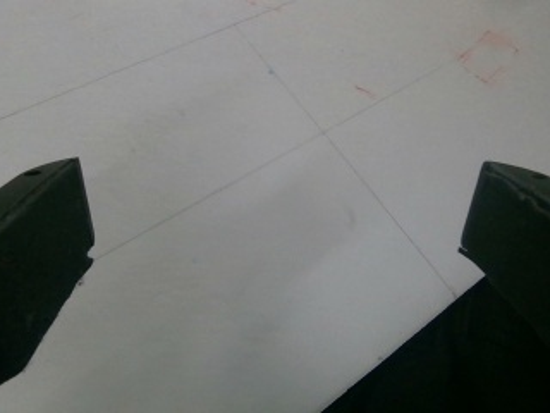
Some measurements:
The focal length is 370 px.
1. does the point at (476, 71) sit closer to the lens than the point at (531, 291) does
no
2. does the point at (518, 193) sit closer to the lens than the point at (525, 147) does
yes
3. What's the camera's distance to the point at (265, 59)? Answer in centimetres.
22.5 cm
